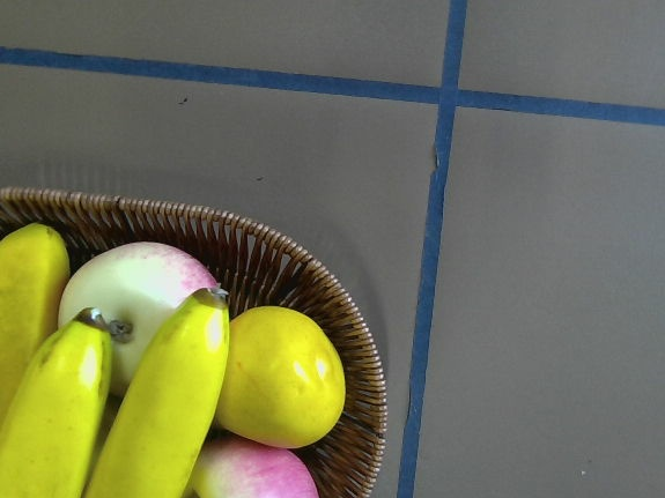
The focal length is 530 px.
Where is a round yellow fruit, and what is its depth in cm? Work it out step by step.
Position in the image: (276, 374)
Edge pixels: (274, 447), (295, 311)
Size in pixels = sqrt((295 - 274)**2 + (447 - 311)**2) = 138 px
Actual size ~ 6.9 cm
Distance from the camera = focal length * actual size / size in pixels = 530 * 6.9 / 138 = 26.5 cm
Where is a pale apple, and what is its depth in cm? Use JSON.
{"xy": [133, 289], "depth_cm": 25.7}
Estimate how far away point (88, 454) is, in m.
0.227
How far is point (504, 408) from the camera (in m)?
0.340
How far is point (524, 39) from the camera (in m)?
0.321
